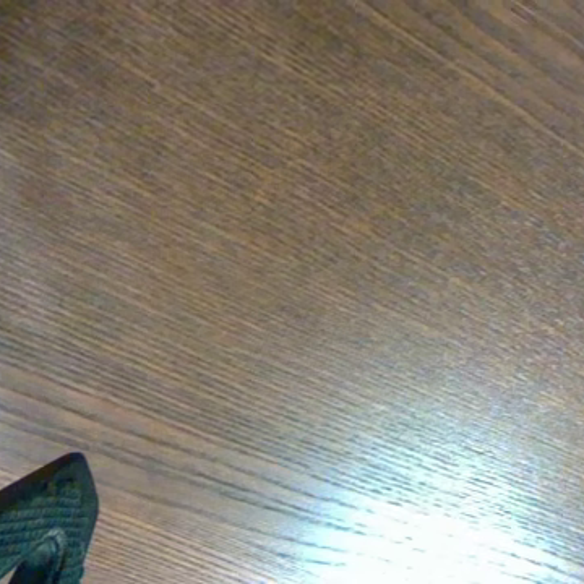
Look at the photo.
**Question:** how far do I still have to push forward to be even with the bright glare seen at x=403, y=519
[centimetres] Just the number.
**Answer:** 6.4

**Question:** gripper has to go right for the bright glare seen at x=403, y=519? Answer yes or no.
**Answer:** yes

